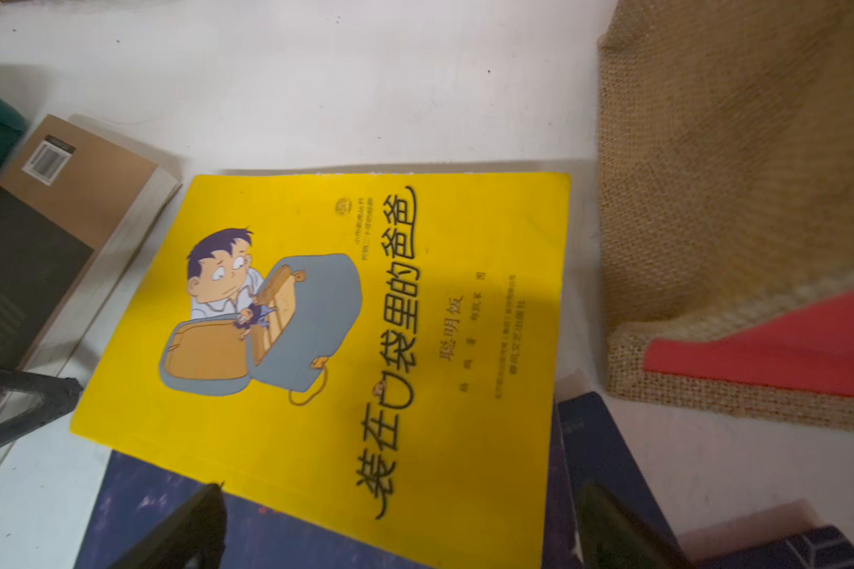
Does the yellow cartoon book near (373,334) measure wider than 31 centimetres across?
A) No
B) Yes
A
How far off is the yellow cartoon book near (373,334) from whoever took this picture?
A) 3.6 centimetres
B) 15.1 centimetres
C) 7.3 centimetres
B
